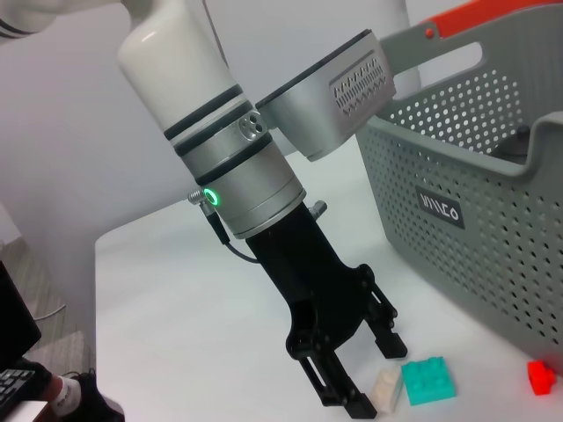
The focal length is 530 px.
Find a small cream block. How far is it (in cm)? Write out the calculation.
Pixel: (385, 389)
Edge pixels: (374, 385), (399, 394)
Apparent size = √((399 − 374)² + (394 − 385)²) = 27 px
Physical size ≈ 1.8 cm
Depth = focal length × physical size ÷ apparent size = 530 × 1.8 ÷ 27 = 35.3 cm
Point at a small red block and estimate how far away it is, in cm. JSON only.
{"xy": [541, 376], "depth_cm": 35.0}
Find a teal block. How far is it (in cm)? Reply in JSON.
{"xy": [428, 380], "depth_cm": 38.0}
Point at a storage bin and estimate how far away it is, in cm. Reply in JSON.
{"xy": [493, 202], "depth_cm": 32.4}
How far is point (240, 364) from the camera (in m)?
0.472
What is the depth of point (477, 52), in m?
0.797
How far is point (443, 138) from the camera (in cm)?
57.1
